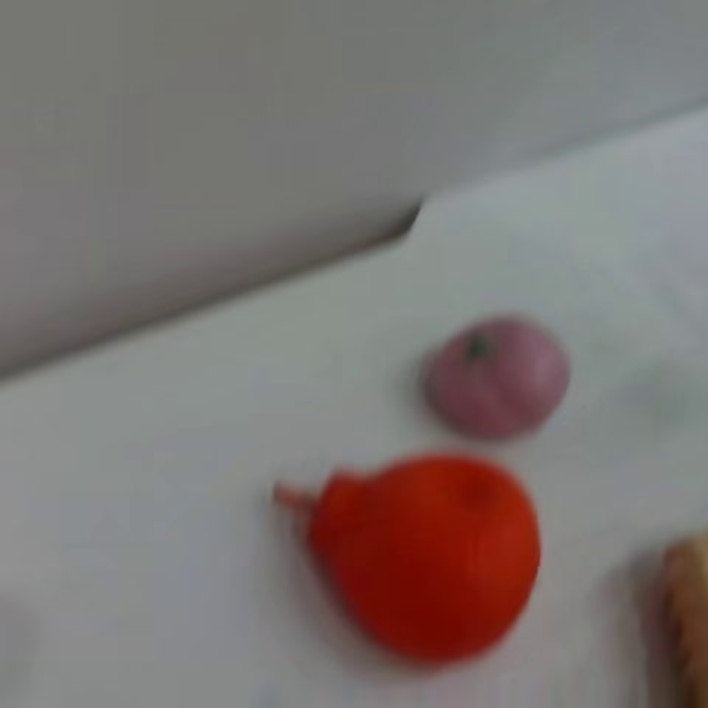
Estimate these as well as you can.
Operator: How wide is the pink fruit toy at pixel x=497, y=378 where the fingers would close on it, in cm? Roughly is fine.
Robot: 7 cm
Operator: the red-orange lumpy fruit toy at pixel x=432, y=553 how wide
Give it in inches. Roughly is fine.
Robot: 3 in
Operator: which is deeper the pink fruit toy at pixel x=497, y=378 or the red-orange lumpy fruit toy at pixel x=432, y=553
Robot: the pink fruit toy
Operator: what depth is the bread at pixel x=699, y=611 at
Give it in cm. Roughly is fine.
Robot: 38 cm
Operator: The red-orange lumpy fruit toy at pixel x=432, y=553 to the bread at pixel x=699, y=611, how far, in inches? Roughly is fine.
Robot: 6 in
